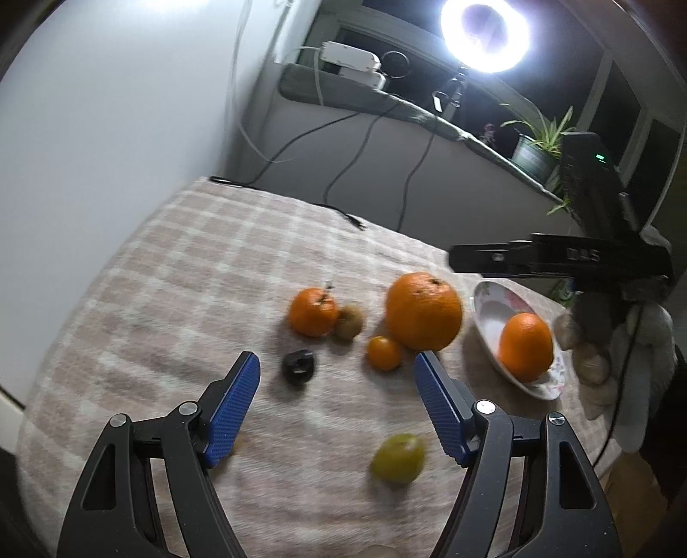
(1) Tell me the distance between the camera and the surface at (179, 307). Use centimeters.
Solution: It's roughly 17.4 centimeters from the lens.
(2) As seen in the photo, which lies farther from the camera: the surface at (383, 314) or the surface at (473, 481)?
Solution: The more distant is the surface at (383, 314).
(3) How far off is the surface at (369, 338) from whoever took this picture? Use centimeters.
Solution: It's 22.4 centimeters away.
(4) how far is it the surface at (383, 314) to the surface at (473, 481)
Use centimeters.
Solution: I'd say 20.7 centimeters.
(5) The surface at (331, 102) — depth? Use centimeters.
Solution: It's roughly 45.8 centimeters from the lens.
